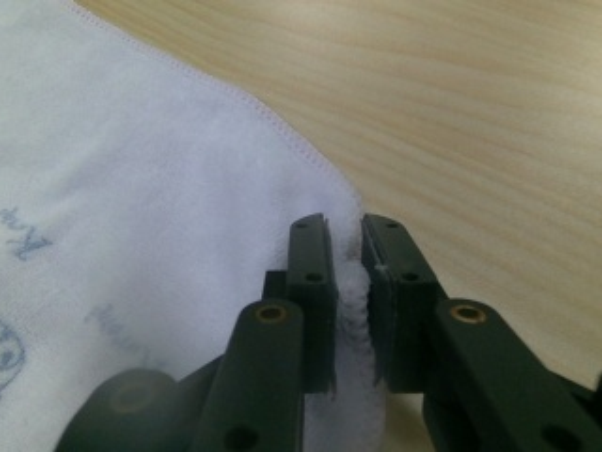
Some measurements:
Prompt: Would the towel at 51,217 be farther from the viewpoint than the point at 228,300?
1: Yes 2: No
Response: 1: Yes

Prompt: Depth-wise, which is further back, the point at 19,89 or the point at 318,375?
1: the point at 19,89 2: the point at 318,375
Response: 1: the point at 19,89

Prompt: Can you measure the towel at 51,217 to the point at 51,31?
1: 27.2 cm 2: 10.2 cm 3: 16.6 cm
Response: 2: 10.2 cm

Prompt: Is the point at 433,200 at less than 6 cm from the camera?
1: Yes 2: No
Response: 2: No

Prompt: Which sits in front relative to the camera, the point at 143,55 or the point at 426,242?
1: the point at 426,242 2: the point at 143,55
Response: 1: the point at 426,242

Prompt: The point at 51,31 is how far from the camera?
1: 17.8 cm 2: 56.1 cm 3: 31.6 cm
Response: 1: 17.8 cm

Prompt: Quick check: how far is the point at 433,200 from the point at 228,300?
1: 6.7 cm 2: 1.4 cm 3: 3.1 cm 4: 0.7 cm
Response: 1: 6.7 cm

